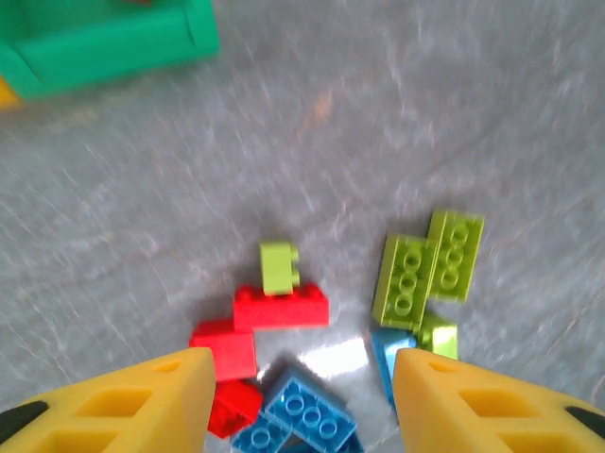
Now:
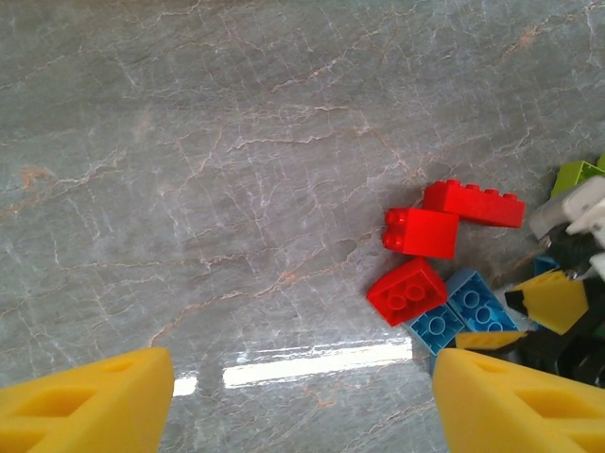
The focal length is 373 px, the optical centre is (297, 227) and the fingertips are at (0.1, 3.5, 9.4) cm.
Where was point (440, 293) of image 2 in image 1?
[244, 418]
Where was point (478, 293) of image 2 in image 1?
[302, 397]
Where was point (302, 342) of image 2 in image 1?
out of view
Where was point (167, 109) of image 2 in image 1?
out of view
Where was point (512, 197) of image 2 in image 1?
[317, 295]
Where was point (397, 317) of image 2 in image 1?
[221, 434]
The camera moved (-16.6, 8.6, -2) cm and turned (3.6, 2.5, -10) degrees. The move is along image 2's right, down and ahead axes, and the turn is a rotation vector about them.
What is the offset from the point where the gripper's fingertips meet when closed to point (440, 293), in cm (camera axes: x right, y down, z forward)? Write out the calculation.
Match in image 1: (244, 418)
Lens distortion: small
With the camera's turn undone = (244, 418) rotated by (-3.6, -2.5, 10) degrees = (189, 436)
Parallax in x = 189 - 440 = -251 px
Pixels from centre = 189 - 297 = -108 px
Depth = (focal length × move right - pixels from centre × move ahead) / parallax = (373 × (-16.6) - (-108) × (-2)) / (-251) = (-6191.8 - 216) / (-251) = -6407.8 / (-251) = 25.5 cm
Right of the camera = (x - centre x) × depth / focal length = (440 - 297) × 25.5 / 373 = 9.8 cm
Down from the camera = (y - centre y) × depth / focal length = (293 - 227) × 25.5 / 373 = 4.5 cm
Offset = (right, down, depth) - fingertips = (9.8, 4.5, 25.5) - (0.1, 3.5, 9.4) = (9.7, 1.0, 16.1) cm
Between the fingers? no
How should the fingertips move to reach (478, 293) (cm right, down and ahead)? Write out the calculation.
Match in image 1: (302, 397)
Lens distortion: small
With the camera's turn undone = (302, 397) rotated by (-3.6, -2.5, 10) degrees = (253, 423)
Parallax in x = 253 - 478 = -225 px
Pixels from centre = 253 - 297 = -44 px
Depth = (focal length × move right - pixels from centre × move ahead) / parallax = (373 × (-16.6) - (-44) × (-2)) / (-225) = (-6191.8 - 88) / (-225) = -6279.8 / (-225) = 27.9 cm
Right of the camera ≈ 13.7 cm
Down from the camera ≈ 5.0 cm
Offset = (right, down, depth) - fingertips = (13.7, 5.0, 27.9) - (0.1, 3.5, 9.4) = (13.6, 1.5, 18.5) cm
Between the fingers? no
